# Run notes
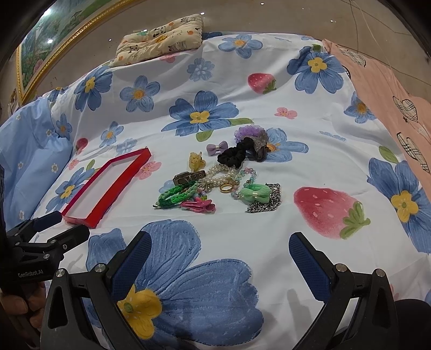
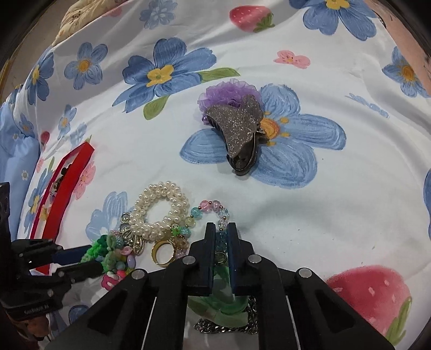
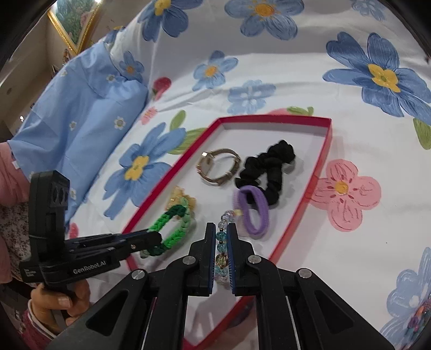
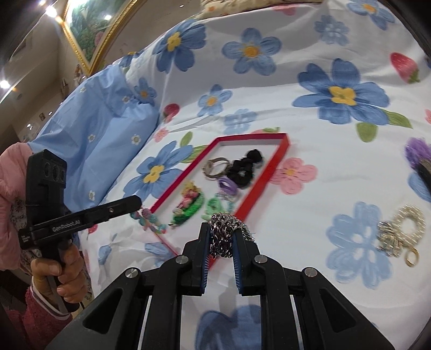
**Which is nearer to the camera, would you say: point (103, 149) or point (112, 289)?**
When point (103, 149) and point (112, 289) are compared by distance to the camera, the closer is point (112, 289).

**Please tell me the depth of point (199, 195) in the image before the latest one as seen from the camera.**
Seen from the camera, point (199, 195) in the image before the latest one lies at a depth of 23.2 cm.

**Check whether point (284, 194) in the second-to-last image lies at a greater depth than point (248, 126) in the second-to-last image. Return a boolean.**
false

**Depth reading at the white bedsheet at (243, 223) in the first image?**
The photo places the white bedsheet at (243, 223) in the first image at a depth of 21.3 cm.

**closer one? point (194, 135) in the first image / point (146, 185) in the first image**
Checking point (194, 135) in the first image against point (146, 185) in the first image, the one with less depth is point (146, 185) in the first image.

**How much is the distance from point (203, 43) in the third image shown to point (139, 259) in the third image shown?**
The vector from point (203, 43) in the third image shown to point (139, 259) in the third image shown has a length of 51.3 cm.

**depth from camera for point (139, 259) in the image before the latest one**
Point (139, 259) in the image before the latest one has a depth from the camera of 20.6 cm.

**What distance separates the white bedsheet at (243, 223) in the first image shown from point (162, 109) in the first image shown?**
The 3D distance between the white bedsheet at (243, 223) in the first image shown and point (162, 109) in the first image shown comes to 59.3 cm.

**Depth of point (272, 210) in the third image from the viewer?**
Along the camera's viewing axis, point (272, 210) in the third image is 16.3 cm out.

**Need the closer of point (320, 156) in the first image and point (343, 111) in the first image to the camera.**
Of point (343, 111) in the first image and point (320, 156) in the first image, the one nearer the lens is point (320, 156) in the first image.

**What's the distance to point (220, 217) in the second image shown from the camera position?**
Judging by eye, point (220, 217) in the second image shown is 12.8 cm from the camera.

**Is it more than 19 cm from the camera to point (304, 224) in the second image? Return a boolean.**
false

